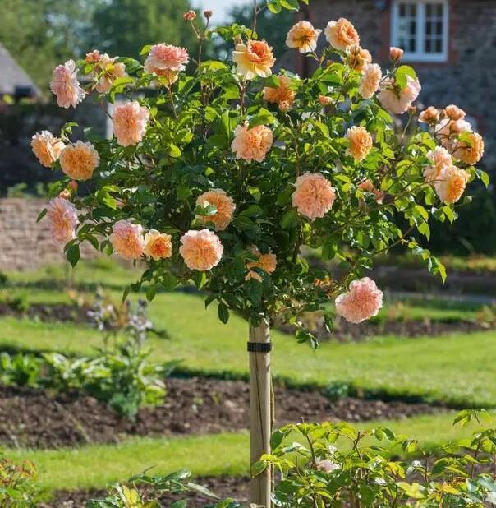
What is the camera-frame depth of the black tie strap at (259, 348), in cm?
670.5
